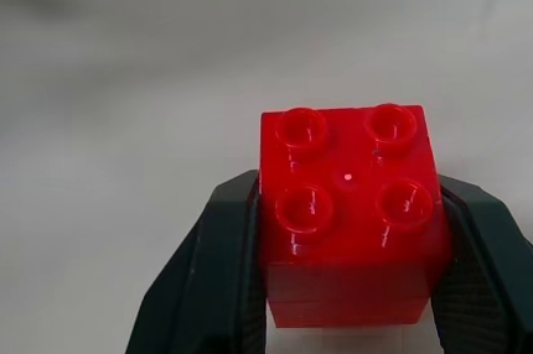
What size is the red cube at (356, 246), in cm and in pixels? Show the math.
Real span ≈ 4.0 cm
Endpoints: (350, 108), (360, 325)
Span in pixels = √((360 − 350)² + (325 − 108)²) = 217 px
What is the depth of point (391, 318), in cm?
9.0
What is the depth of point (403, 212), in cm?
7.5
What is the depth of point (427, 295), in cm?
8.5
